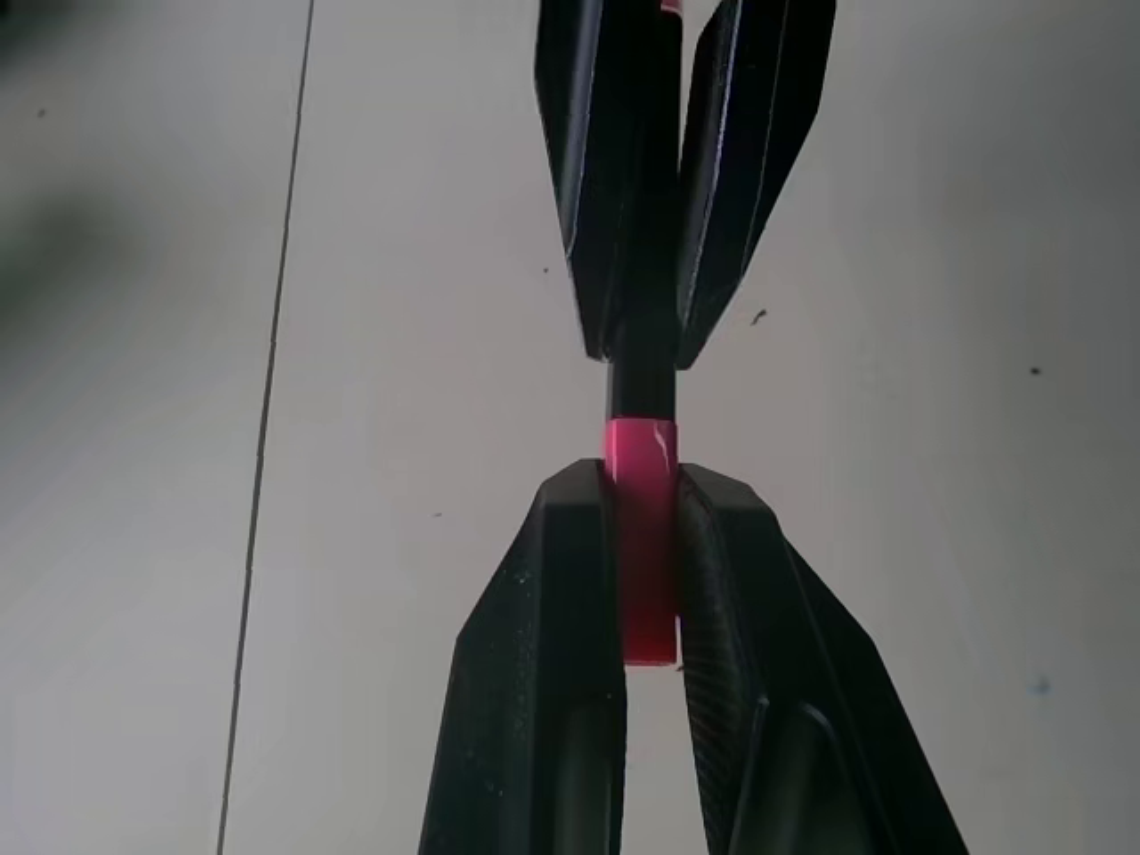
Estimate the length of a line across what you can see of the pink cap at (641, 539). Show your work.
Real size ≈ 3.3 cm
Edges: (641, 417), (641, 665)
Size in the image = 665 - 417 = 248 px
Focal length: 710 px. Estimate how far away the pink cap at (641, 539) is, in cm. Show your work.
Depth = focal length * real size / size in the image = 710 * 3.3 / 248 = 9.4 cm
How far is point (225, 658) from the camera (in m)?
0.208
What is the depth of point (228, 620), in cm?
21.3
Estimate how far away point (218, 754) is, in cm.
19.8
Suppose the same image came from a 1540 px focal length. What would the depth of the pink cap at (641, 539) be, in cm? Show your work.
Depth = focal length * real size / size in the image = 1540 * 3.3 / 248 = 20.5 cm
